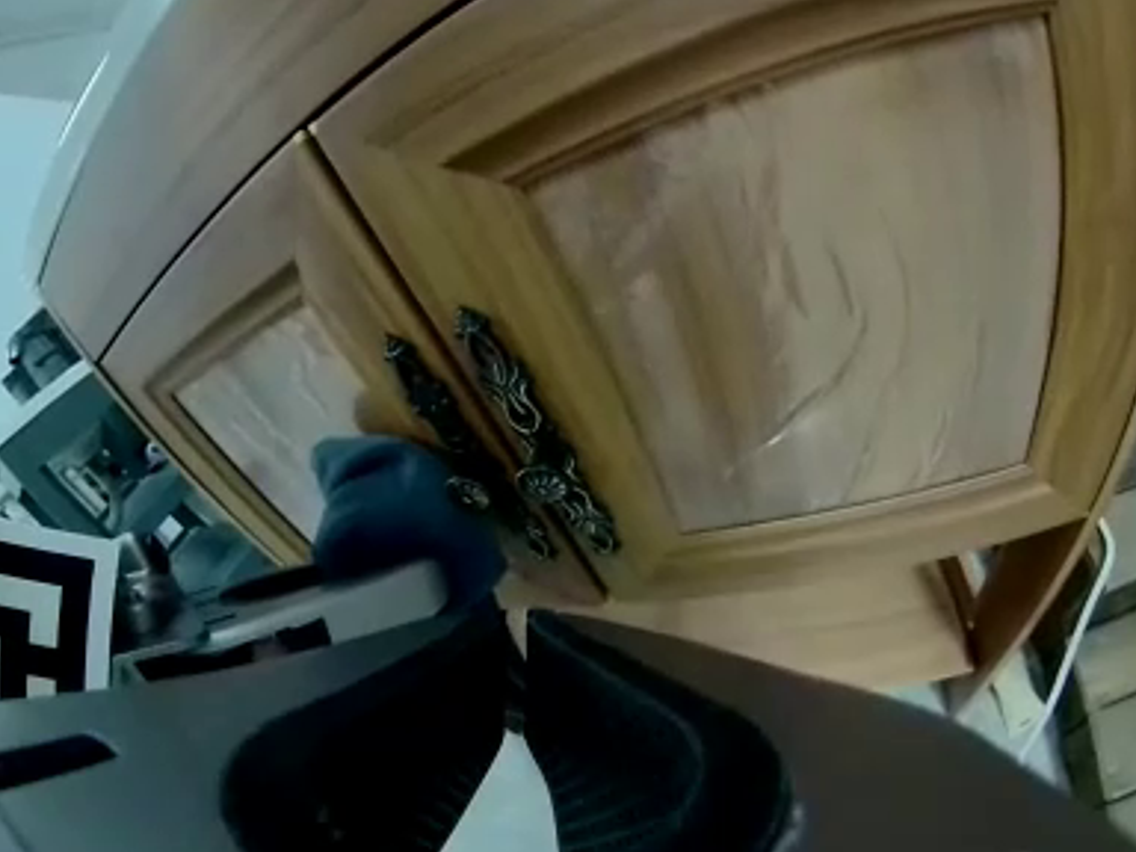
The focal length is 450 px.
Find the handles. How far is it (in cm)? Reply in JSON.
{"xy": [519, 424], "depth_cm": 17.6}
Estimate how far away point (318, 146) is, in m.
0.13
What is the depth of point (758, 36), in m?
0.09
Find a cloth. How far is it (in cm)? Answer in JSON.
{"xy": [400, 498], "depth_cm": 18.5}
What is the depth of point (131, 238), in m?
0.17
